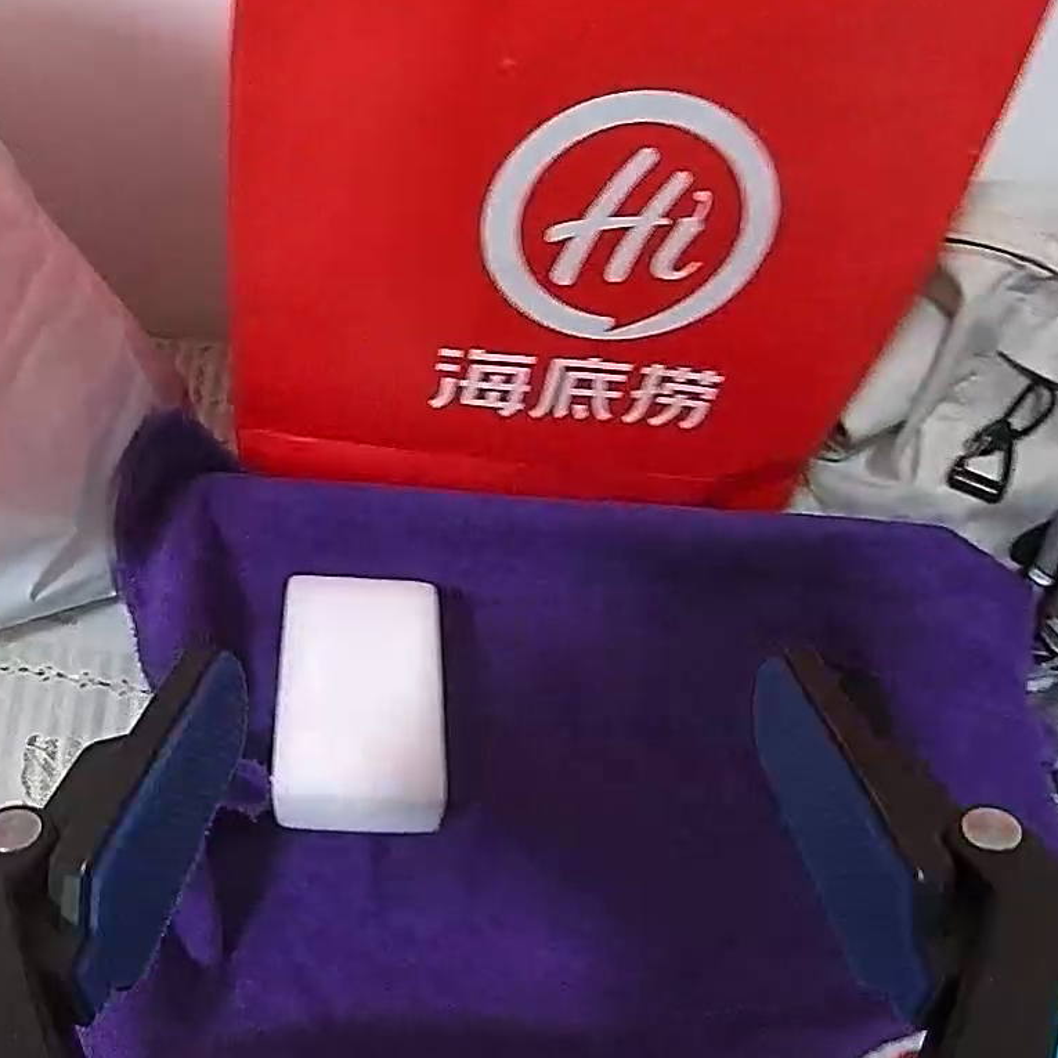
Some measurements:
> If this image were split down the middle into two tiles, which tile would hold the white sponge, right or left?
left
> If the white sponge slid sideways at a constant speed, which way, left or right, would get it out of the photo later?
right
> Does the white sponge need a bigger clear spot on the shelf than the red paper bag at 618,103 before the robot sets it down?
no
